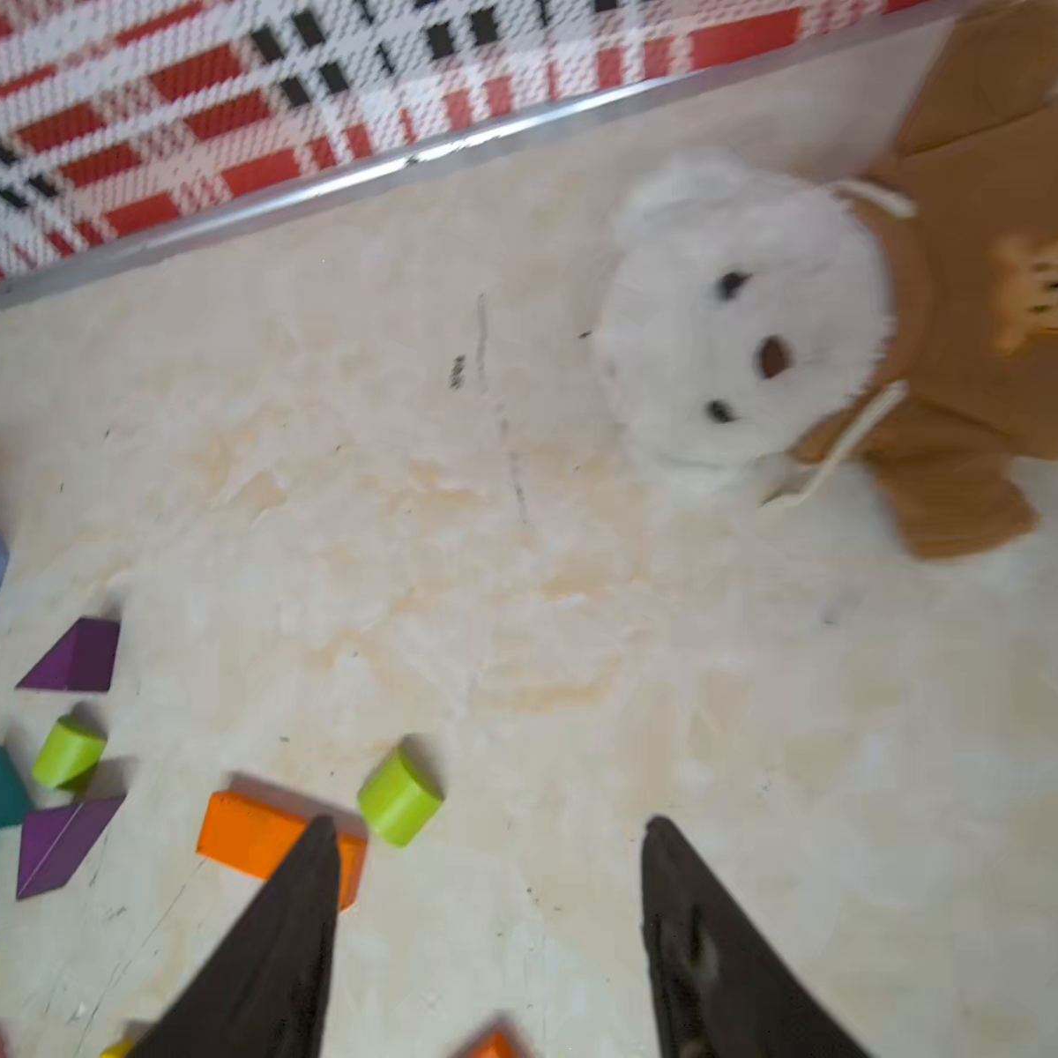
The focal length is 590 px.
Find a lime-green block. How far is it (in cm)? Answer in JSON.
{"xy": [399, 799], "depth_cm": 28.8}
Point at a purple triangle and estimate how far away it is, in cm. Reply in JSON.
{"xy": [58, 831], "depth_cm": 32.4}
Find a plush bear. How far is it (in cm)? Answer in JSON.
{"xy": [964, 310], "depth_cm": 21.8}
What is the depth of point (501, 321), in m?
0.365
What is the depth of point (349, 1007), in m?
0.283
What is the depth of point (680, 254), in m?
0.246
